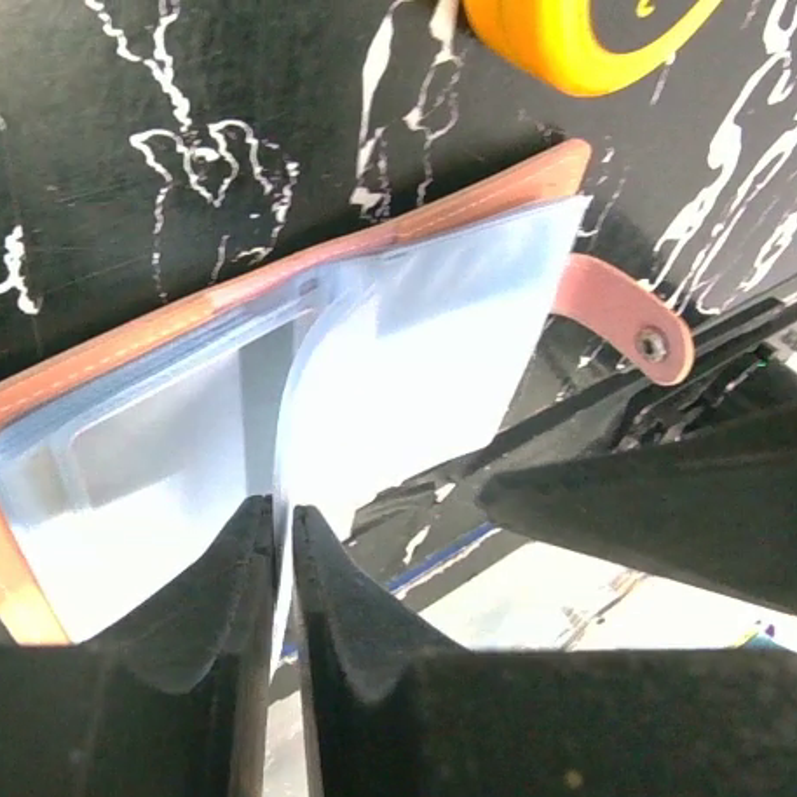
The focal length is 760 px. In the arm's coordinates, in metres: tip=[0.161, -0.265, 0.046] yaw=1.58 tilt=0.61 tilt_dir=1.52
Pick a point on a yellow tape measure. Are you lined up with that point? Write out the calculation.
Yellow tape measure: pixel (590, 44)
Where the gripper would land if lowered straight down: (224, 446)
Gap right in the image ≈ 0.067 m
Gap up in the image ≈ 0.071 m
Image right, in the arm's axes = (cos(yaw), sin(yaw)) = (cos(1.58), sin(1.58)) = (-0.009, 1.000)
Image up, in the arm's axes = (-sin(yaw), cos(yaw)) = (-1.000, -0.009)
Move = gap right * image right + gap up * image up = 0.067 * (-0.009, 1.000) + 0.071 * (-1.000, -0.009) = (-0.072, 0.066) m
Target = tip + move = (0.161, -0.265) + (-0.072, 0.066) = (0.089, -0.199) m
Length of the move = sqrt((-0.072)^2 + 0.066^2) = 0.098 m
Lined up (within 0.02 m)? 0.098 >= 0.02, so no
